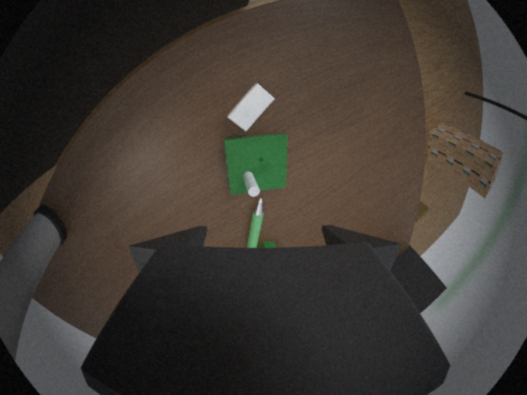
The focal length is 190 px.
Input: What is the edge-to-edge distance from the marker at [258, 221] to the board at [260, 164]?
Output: 13mm
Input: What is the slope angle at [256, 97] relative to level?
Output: 0°
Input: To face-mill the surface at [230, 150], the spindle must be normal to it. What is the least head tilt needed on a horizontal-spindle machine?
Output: 90°
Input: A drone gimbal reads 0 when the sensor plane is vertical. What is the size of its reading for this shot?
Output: 55°
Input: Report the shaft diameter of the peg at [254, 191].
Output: 13mm
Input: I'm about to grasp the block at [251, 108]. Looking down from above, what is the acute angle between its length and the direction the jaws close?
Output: 48°
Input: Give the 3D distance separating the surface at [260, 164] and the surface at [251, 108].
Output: 72mm
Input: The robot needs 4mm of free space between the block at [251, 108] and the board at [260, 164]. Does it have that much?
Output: yes
